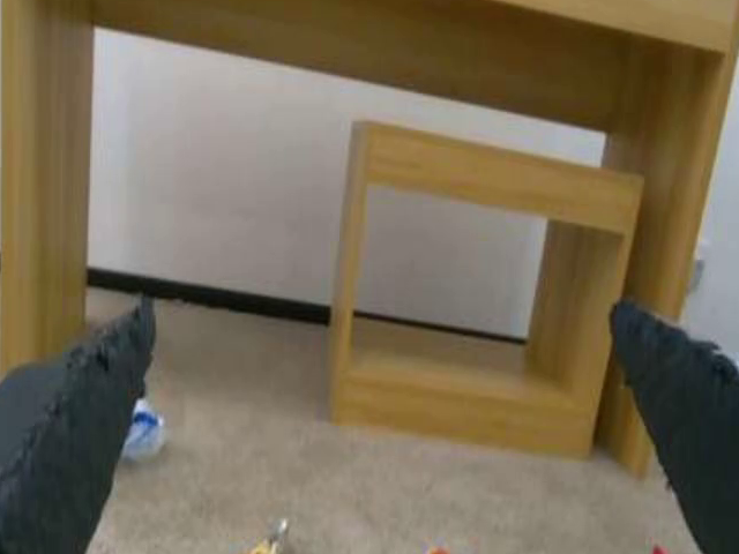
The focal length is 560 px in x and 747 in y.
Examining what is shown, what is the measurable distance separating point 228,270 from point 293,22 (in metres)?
0.621

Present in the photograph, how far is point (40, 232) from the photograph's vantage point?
1.114 m

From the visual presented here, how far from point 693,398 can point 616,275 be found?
1.188 meters

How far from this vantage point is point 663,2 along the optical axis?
1.112 m

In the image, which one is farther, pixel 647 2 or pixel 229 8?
pixel 229 8

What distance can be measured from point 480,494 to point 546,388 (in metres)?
0.373

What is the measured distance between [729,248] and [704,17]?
0.998 meters

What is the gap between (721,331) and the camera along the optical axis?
1.932 m

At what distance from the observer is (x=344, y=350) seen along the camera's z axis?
116.1cm

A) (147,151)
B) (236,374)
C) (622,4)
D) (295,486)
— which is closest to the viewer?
(295,486)

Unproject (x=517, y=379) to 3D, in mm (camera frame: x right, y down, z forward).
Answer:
(351, 184, 1333)

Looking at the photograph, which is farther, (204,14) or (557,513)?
(204,14)

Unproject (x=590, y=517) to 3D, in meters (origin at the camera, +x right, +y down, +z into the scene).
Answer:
(0.411, 0.338, 1.035)

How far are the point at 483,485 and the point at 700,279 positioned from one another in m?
1.248

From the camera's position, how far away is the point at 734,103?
6.021 ft

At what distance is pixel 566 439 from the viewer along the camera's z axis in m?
1.235

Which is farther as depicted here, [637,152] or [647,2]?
[637,152]

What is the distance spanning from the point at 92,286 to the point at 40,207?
54.8 centimetres

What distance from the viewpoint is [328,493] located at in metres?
0.938

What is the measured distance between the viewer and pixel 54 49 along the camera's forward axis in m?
1.114

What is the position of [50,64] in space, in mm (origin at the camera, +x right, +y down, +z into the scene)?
(-638, -318, 1093)

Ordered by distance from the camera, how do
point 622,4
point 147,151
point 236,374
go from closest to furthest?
point 622,4
point 236,374
point 147,151

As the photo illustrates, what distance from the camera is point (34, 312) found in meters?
1.101
